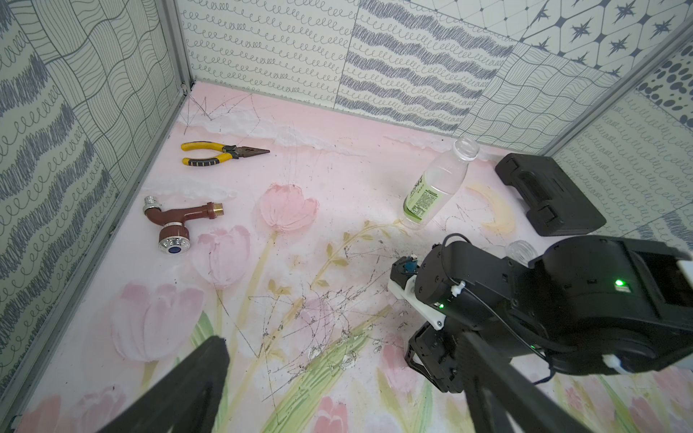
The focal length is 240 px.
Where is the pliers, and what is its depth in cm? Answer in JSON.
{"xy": [234, 152], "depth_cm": 49.5}
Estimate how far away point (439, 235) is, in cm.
53.5
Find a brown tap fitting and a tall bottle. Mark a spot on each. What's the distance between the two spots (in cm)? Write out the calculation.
Brown tap fitting: pixel (174, 235), depth ≈ 34.9 cm
Tall bottle: pixel (439, 184), depth ≈ 42.4 cm
Gap in the image plane ≈ 41.6 cm
Depth gap = 42.4 - 34.9 = 7.5 cm
Straight-line distance = √(gap in the image plane² + depth gap²) = √(41.6² + 7.5²) = 42.3 cm
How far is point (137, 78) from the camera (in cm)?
45.9
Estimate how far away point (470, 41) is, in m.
0.61
